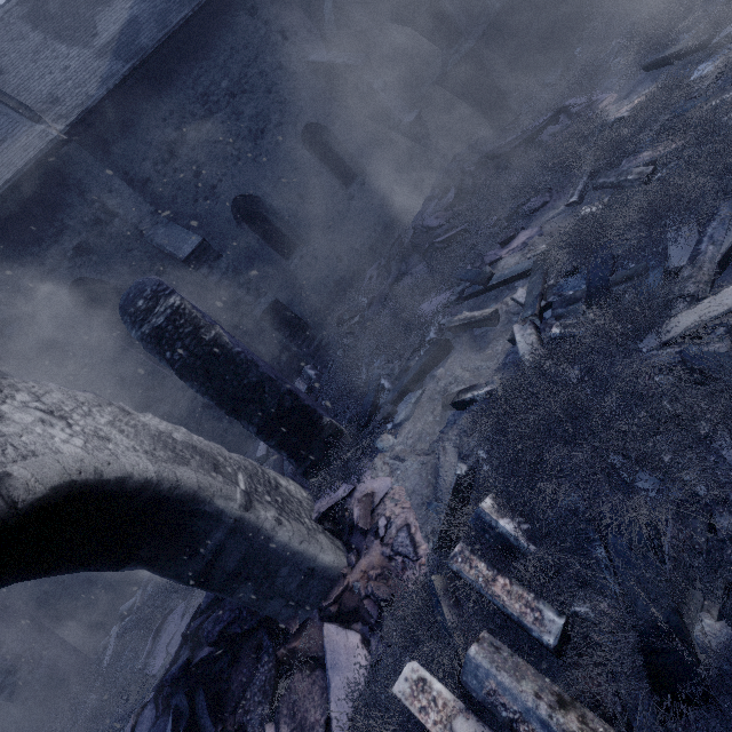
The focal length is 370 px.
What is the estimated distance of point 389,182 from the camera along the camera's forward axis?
1121 cm

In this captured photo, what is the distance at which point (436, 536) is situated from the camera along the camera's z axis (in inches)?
127

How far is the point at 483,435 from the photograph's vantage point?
11.9ft

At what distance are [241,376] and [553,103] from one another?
8873mm

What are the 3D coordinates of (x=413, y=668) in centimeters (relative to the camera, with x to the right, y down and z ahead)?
(30, 193, 233)

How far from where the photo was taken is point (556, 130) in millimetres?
7312

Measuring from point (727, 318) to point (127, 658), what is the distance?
9.84 m

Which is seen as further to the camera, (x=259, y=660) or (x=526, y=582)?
(x=259, y=660)

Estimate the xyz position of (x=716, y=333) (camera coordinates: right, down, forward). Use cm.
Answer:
(256, -24, 267)

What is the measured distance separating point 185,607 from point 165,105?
10619 millimetres

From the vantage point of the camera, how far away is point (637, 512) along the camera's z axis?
88.3 inches

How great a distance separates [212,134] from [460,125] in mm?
7123

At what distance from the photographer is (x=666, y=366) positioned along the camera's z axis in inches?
109

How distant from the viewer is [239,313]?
30.7 ft

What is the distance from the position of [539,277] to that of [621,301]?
1348 mm

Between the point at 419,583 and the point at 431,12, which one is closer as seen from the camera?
the point at 419,583

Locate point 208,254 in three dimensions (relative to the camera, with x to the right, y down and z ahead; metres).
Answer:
(-3.39, -2.41, 7.89)

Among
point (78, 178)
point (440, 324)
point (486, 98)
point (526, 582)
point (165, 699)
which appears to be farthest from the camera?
point (486, 98)

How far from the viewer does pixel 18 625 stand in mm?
7531

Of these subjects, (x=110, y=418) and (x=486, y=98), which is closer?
(x=110, y=418)

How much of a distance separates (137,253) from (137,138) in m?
2.69

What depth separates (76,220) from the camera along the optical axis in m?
7.85

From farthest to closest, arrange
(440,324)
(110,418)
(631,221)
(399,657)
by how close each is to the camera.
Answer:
(440,324), (631,221), (110,418), (399,657)
